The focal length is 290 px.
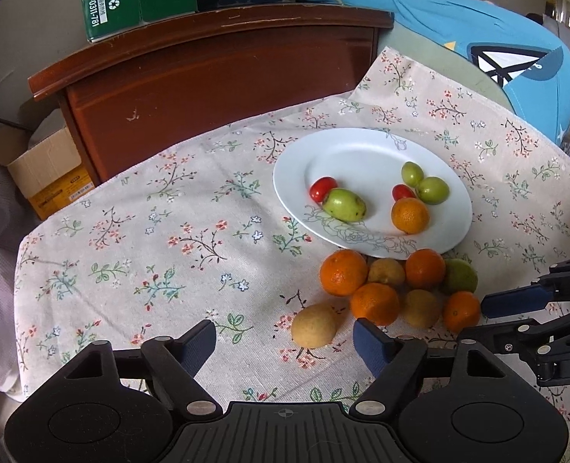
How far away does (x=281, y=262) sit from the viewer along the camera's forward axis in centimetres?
22.2

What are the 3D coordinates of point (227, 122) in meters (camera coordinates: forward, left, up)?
(0.354, 0.074, 0.144)

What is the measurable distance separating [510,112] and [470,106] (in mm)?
61

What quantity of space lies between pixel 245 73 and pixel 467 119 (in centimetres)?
30.8

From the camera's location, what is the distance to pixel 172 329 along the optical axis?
0.186m

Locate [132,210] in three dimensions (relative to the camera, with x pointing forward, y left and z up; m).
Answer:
(0.270, 0.158, 0.024)

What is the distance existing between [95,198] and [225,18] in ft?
0.809

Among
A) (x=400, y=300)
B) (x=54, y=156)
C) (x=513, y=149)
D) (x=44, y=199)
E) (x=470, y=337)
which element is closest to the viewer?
(x=470, y=337)

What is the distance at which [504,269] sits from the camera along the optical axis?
0.694 ft

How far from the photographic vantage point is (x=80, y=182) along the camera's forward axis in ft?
1.291

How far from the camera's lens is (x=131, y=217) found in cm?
26.5

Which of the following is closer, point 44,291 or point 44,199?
point 44,291

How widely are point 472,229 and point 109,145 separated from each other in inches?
15.72

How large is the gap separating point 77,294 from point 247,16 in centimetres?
32.9

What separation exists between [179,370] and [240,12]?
0.330 m

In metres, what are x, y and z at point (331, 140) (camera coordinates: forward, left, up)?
(0.331, -0.055, 0.109)

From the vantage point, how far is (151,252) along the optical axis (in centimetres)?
23.4

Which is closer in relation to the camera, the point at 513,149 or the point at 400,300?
the point at 400,300

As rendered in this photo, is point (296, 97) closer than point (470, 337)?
No

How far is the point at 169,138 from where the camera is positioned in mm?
320

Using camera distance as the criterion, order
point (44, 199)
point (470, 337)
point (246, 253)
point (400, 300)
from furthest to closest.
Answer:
point (44, 199), point (246, 253), point (400, 300), point (470, 337)

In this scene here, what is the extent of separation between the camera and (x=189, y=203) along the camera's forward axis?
0.889 feet

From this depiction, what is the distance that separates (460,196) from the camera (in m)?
0.262
